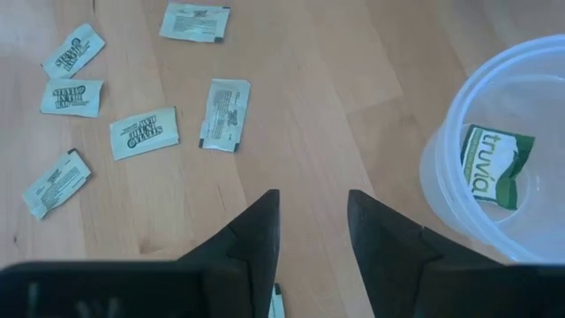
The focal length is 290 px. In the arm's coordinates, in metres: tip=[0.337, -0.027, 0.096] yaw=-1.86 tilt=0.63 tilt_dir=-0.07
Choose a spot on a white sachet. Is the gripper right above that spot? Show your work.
White sachet: at (83, 44)
Going straight down, the gripper lands at: (317, 219)
Error right in the picture ≈ -0.220 m
Error up in the picture ≈ 0.164 m
Picture right, in the arm's axes = (cos(yaw), sin(yaw)) = (cos(-1.86), sin(-1.86)) = (-0.285, -0.958)
Picture up, in the arm's axes = (-sin(yaw), cos(yaw)) = (0.958, -0.285)
Move = error right * picture right + error up * picture up = -0.220 * (-0.285, -0.958) + 0.164 * (0.958, -0.285) = (0.220, 0.164) m
New position = tip + move = (0.337, -0.027) + (0.220, 0.164) = (0.557, 0.137) m
Length of the move = sqrt(0.220^2 + 0.164^2) = 0.274 m
Lined up (within 0.02 m)? 0.274 >= 0.02, so no
